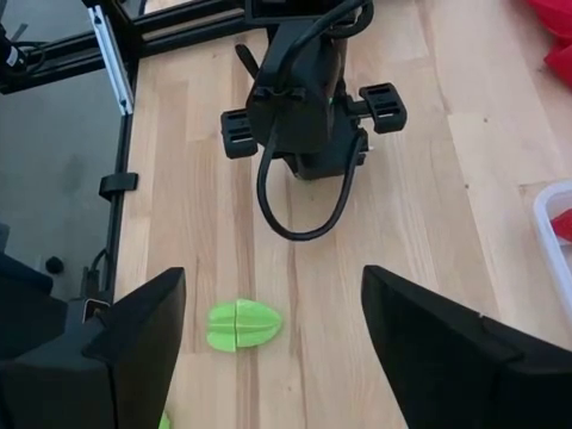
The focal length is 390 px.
How far does the TCP still need to travel forward to reach the level of the strawberry located at (571, 224) in centimetres? No need to be exact.
23 centimeters

Is the strawberry located at (571, 224) located at the right of the gripper, in this picture?
yep

